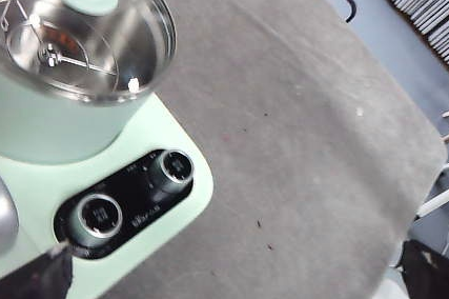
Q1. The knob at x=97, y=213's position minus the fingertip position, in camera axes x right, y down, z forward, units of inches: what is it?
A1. (-3.9, 0.8, 8.5)

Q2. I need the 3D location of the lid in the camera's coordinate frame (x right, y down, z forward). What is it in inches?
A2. (-4.8, -3.6, 12.3)

